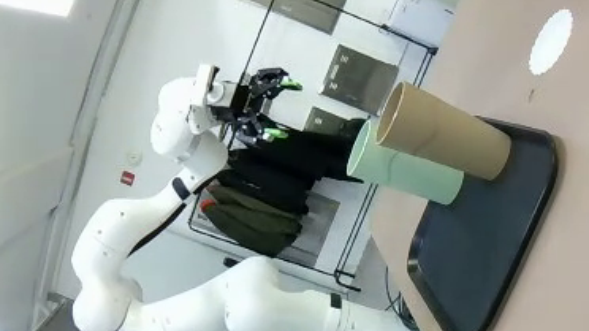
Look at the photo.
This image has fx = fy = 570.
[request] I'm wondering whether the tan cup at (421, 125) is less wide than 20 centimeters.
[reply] Yes
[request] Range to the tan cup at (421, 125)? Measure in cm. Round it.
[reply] It's about 66 centimeters away.
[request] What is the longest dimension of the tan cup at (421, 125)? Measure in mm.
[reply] around 171 millimeters
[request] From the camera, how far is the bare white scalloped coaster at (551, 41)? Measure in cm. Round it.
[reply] 69 centimeters.
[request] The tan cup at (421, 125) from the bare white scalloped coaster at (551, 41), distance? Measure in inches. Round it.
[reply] About 8 inches apart.
